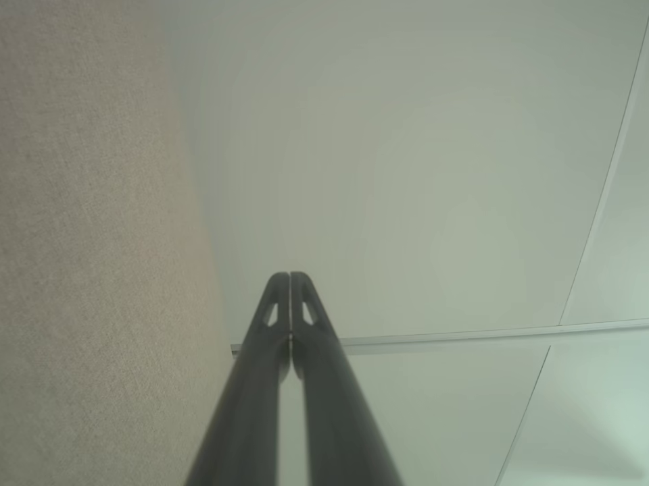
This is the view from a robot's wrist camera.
Q: Pixel (82, 234) — depth in inches? A rough figure will do. Answer in JSON.
A: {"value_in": 9}
Q: Depth to pixel (470, 401), please. Use inches. A rough figure will do. Answer in JSON.
A: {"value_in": 32}
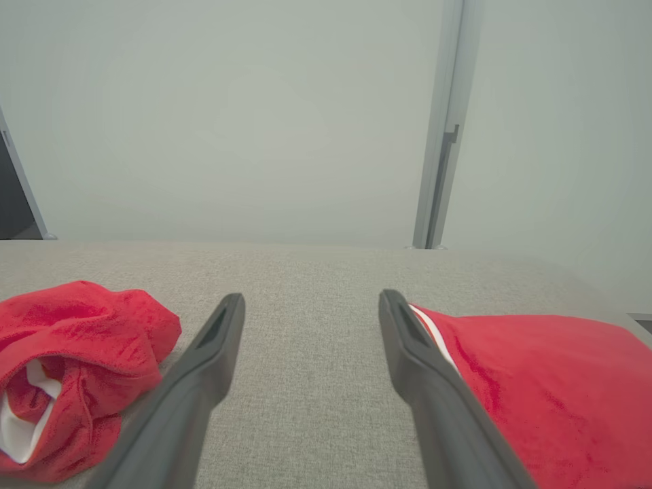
Q: Pixel (30, 116) — depth in inches? A rough figure will do. Answer in JSON.
A: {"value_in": 29}
Q: Depth to pixel (581, 134), please. Use inches. A rough figure will do. Answer in JSON.
A: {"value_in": 27}
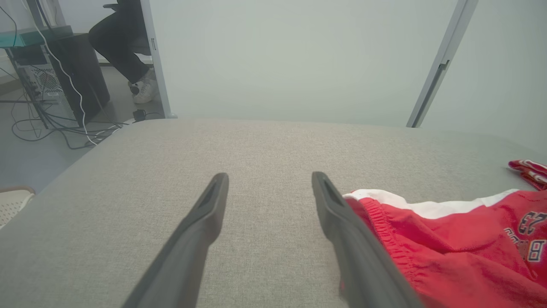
Q: Pixel (318, 124) — depth in inches? A rough figure will do. Answer in JSON.
A: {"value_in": 21}
Q: Depth to pixel (180, 50), please. Use inches. A rough figure will do. Answer in JSON.
A: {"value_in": 28}
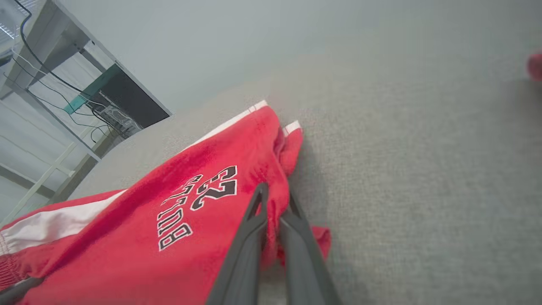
Q: Pixel (192, 46) — depth in inches? A rough figure will do. Answer in JSON.
A: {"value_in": 25}
Q: Depth to pixel (399, 48), please. Use inches. A rough figure will do. Answer in JSON.
A: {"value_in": 8}
